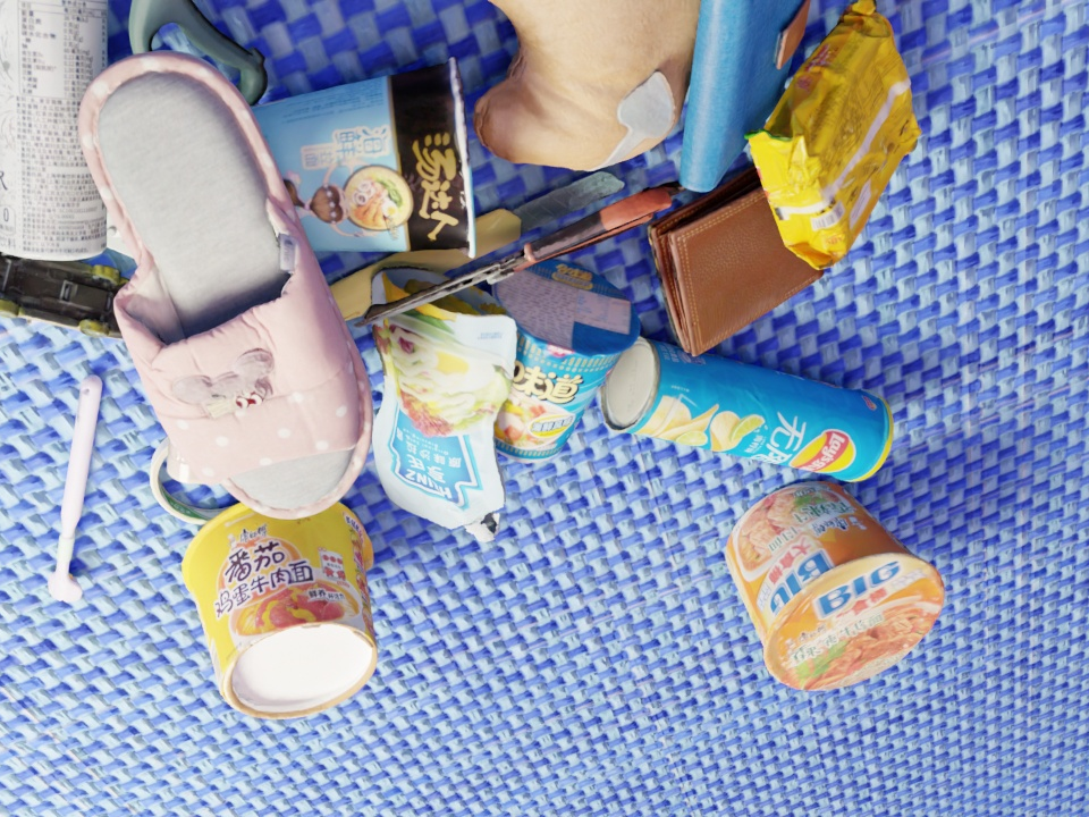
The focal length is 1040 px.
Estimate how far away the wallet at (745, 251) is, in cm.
68.6
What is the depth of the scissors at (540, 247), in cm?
60.2
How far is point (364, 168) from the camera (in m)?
0.518
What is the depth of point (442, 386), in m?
0.665
